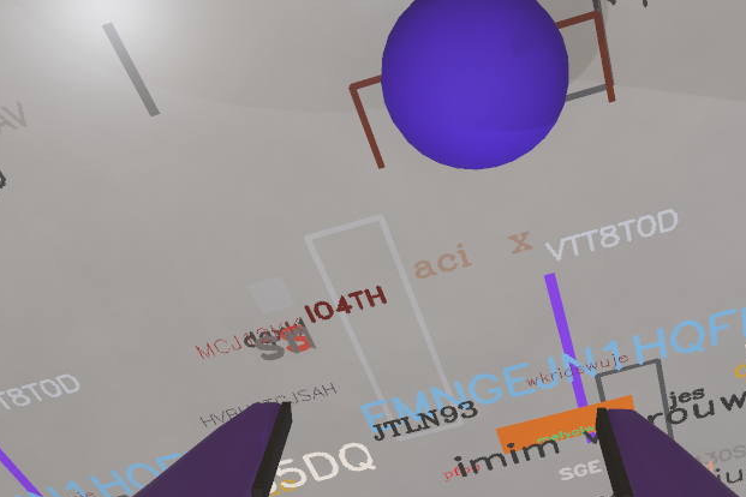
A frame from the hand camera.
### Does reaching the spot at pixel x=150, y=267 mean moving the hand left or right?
Left.

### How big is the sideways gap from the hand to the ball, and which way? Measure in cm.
0.8 cm right.

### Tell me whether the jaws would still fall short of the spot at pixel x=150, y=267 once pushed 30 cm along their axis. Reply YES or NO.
NO.

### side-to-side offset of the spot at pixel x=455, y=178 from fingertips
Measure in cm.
0.3 cm right.

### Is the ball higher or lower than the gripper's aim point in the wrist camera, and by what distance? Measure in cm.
3.8 cm up.

